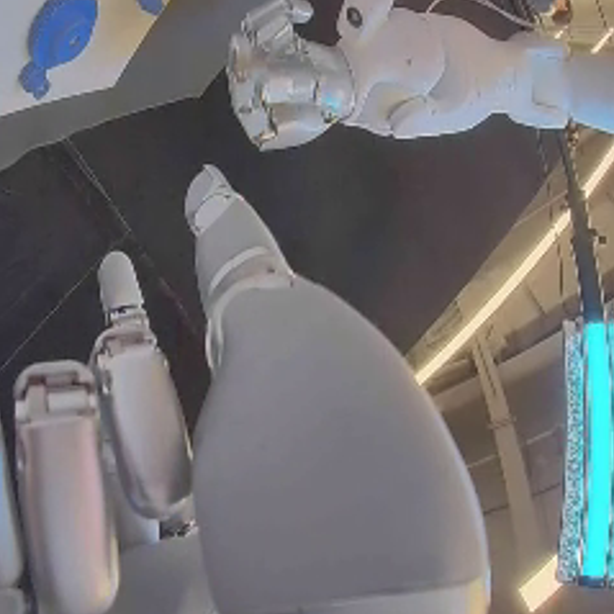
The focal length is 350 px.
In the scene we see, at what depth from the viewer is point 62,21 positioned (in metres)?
0.171

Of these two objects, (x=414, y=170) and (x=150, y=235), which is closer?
(x=150, y=235)

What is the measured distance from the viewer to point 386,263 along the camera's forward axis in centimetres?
123.7

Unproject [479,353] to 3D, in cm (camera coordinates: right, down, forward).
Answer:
(137.3, 27.2, 263.4)

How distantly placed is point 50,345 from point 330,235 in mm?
870

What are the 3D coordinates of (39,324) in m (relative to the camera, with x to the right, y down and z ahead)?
(-0.581, 0.027, 0.608)

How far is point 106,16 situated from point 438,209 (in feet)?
3.933

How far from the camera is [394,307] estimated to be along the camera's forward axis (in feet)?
4.240

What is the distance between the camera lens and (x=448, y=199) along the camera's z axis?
4.065ft

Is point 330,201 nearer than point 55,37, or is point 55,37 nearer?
point 55,37

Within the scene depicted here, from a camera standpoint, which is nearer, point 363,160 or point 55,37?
point 55,37

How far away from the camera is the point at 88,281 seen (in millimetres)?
710

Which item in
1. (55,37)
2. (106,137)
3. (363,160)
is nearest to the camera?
(55,37)

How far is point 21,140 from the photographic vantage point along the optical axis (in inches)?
9.89

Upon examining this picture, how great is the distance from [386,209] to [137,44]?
3.199 feet

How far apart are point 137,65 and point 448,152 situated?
1108 millimetres

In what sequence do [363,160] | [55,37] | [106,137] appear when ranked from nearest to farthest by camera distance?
[55,37], [106,137], [363,160]

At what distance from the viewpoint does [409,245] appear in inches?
48.99

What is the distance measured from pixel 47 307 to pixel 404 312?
1.165 meters

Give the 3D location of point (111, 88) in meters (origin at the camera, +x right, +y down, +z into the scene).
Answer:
(-0.227, -0.223, 0.350)

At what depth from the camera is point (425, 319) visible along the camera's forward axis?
1342mm

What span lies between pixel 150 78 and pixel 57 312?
0.492m

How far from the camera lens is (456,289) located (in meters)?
1.354
